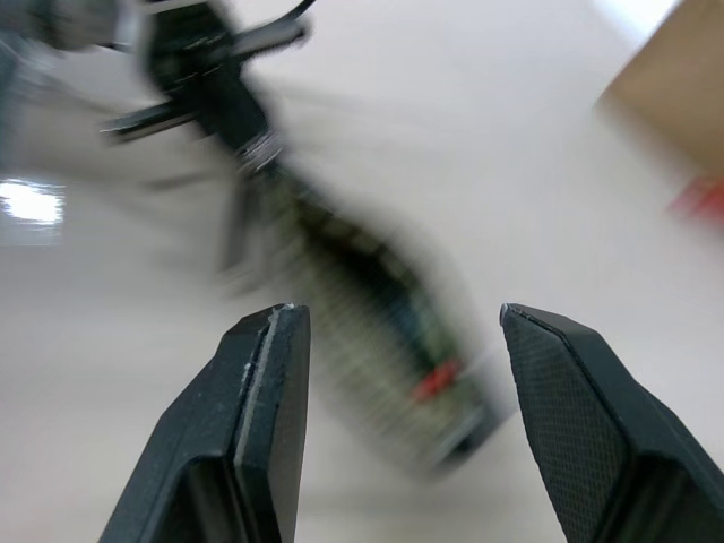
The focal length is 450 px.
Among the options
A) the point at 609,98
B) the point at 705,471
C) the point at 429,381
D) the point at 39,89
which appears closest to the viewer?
the point at 705,471

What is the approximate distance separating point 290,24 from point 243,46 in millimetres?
32

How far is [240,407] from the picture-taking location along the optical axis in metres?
0.062

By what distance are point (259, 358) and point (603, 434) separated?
52 mm

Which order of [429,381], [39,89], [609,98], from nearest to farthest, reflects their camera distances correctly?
[429,381]
[39,89]
[609,98]

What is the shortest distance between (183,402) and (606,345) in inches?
2.65

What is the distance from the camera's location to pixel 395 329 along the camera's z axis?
0.220m

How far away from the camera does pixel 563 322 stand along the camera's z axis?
0.082 meters

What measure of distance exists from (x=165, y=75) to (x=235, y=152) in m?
0.049

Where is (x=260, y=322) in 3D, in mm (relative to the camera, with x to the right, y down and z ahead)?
(-17, 9, 80)

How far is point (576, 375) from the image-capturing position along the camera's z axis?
6.9 cm

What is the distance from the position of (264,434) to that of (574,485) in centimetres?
5.0

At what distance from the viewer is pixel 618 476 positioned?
0.060m

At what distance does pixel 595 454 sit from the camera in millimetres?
65

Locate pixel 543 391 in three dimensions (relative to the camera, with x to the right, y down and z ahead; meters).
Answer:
(0.034, 0.022, 0.081)

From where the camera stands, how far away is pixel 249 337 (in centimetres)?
7.5

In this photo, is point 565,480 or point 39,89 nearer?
point 565,480

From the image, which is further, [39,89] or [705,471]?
[39,89]

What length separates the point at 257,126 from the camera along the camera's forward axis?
239mm

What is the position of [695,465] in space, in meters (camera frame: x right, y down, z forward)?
(0.044, 0.025, 0.058)

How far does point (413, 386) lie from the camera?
7.98 inches

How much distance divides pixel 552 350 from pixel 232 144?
0.205m
